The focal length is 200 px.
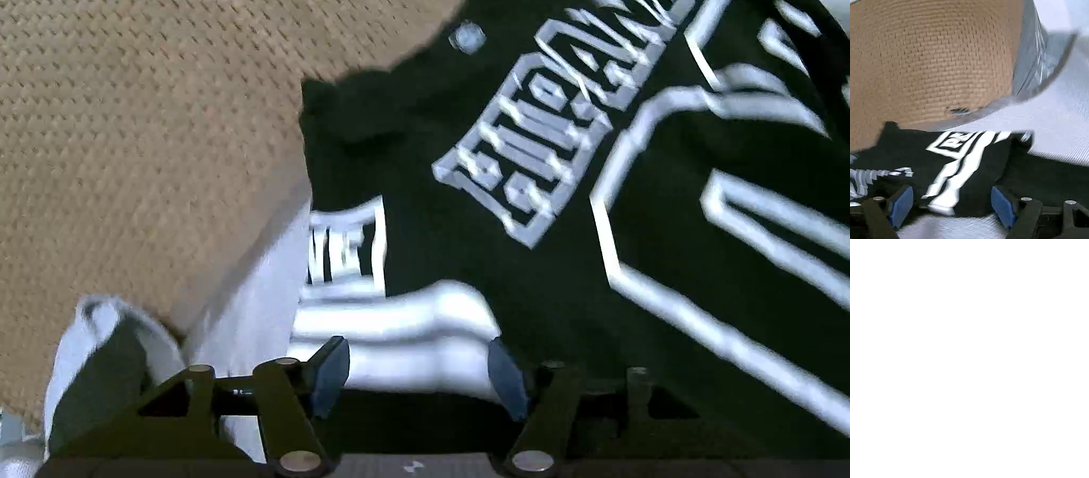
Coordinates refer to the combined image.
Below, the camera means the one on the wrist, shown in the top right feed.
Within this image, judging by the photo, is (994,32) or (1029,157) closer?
(1029,157)

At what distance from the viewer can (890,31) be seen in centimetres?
40.9

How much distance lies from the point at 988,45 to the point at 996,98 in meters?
0.124

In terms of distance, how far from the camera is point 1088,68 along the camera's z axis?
335 mm

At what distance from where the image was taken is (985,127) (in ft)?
1.239

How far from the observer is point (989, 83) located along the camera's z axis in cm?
45.1

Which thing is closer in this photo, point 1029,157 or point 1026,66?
point 1029,157

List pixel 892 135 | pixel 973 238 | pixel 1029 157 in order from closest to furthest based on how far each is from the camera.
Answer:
pixel 973 238
pixel 1029 157
pixel 892 135

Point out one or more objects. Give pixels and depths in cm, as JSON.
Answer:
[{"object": "tan mat", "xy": [897, 67], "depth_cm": 43.0}, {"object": "black jersey", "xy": [902, 156], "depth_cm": 32.1}]

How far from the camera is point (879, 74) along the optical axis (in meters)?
0.429

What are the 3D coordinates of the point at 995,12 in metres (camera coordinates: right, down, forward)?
(0.064, -0.251, 0.427)

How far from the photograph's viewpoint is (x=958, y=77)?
44.6 cm

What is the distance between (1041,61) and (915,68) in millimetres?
297

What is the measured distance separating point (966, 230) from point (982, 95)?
1.051 ft

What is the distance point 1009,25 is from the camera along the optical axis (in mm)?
440

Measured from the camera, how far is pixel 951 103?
0.448 meters

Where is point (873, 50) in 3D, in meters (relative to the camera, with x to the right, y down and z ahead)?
(-0.216, -0.165, 0.413)

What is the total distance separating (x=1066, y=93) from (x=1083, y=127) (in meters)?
0.111
